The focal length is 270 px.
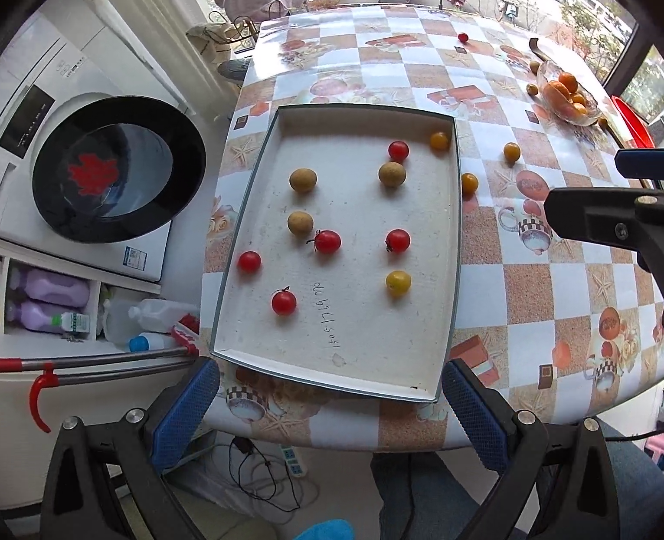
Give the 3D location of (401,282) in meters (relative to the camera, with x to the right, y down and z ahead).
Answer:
(0.059, 0.010, 0.224)

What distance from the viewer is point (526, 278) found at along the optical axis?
22.6cm

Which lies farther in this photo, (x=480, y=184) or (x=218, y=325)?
(x=480, y=184)

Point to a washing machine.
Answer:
[88, 159]

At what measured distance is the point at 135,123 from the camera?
38.4 cm

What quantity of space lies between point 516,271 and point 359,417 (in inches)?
8.47

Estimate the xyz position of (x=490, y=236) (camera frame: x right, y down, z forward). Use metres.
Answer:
(0.164, -0.036, 0.242)

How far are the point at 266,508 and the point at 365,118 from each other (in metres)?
1.149

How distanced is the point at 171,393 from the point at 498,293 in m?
0.272

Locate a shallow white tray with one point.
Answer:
(413, 376)

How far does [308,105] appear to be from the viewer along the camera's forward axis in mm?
271

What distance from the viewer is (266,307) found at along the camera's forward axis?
25.8cm

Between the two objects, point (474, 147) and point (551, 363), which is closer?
point (551, 363)

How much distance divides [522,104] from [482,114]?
0.095m

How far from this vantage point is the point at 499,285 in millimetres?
230

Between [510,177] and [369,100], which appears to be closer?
[510,177]

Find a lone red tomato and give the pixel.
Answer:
(463, 37)

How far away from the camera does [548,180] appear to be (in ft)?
0.791

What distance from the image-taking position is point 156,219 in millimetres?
687

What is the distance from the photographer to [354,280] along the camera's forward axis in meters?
0.248
